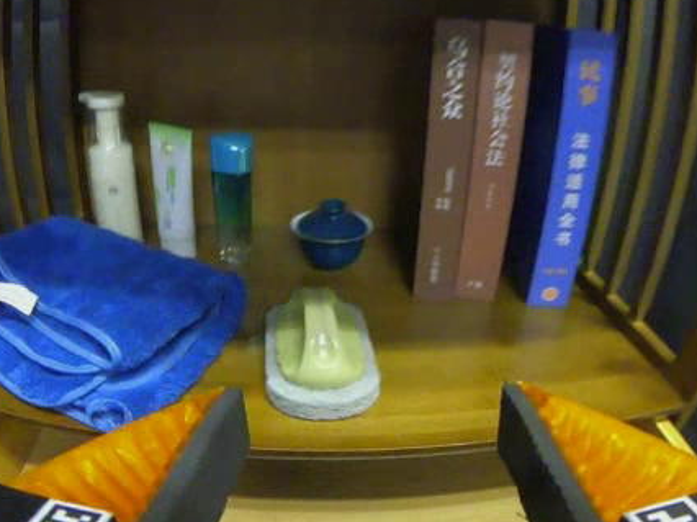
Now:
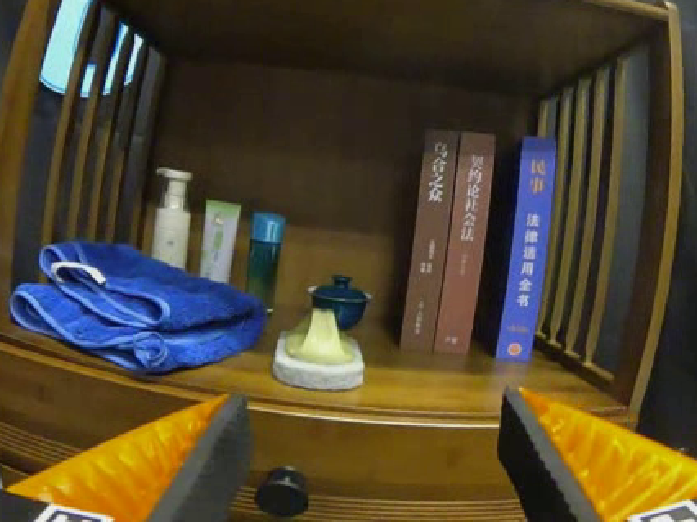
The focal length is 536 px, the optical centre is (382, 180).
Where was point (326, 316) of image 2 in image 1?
[321, 304]
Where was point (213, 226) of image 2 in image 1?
[163, 158]
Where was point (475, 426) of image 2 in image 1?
hidden
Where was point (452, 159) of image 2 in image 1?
[474, 60]
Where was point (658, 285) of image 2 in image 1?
out of view
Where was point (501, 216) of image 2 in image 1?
[539, 134]
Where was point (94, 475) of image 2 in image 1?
on the gripper
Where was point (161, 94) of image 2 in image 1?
out of view
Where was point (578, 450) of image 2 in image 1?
on the gripper
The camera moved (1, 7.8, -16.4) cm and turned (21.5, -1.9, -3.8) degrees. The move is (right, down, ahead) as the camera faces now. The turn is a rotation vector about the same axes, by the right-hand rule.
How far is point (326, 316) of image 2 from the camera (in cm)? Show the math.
Same point in image 1: (321, 304)
Lens distortion: too large to triangulate
Depth by eye ≈ 43.5 cm
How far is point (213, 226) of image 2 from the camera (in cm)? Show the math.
Same point in image 1: (163, 158)
Lens distortion: too large to triangulate
Depth by eye ≈ 61.4 cm
